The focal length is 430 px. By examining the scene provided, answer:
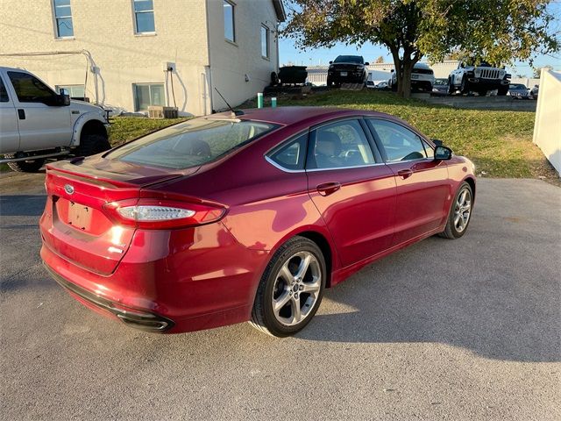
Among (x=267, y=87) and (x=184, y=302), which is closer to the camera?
(x=184, y=302)

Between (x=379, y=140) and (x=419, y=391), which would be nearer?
(x=419, y=391)

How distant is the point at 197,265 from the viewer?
241 cm

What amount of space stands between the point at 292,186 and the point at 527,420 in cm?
189

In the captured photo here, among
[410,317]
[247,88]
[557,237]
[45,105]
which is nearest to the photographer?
[410,317]

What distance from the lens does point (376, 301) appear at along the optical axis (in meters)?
3.56

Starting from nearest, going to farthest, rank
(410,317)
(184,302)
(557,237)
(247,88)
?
(184,302), (410,317), (557,237), (247,88)

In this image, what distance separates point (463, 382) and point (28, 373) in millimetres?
2659

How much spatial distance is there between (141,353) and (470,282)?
9.51 ft

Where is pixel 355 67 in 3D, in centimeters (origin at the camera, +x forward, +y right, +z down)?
(2172, 379, -721)

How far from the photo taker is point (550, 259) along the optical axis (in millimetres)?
4543

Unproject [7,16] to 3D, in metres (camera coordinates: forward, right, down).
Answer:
(15.74, -10.02, -7.12)

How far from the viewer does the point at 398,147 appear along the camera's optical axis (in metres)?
4.12

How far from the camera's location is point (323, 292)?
11.3 ft

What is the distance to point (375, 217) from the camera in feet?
11.8

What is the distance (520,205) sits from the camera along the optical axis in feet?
22.4

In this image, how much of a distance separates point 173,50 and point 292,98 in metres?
5.76

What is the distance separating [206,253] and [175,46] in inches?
566

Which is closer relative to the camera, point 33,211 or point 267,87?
point 33,211

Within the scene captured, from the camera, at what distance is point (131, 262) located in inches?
93.0

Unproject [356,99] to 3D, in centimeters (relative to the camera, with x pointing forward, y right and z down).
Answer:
(1656, 293, -428)

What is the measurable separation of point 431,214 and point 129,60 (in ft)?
46.5

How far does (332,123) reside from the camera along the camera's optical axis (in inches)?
137
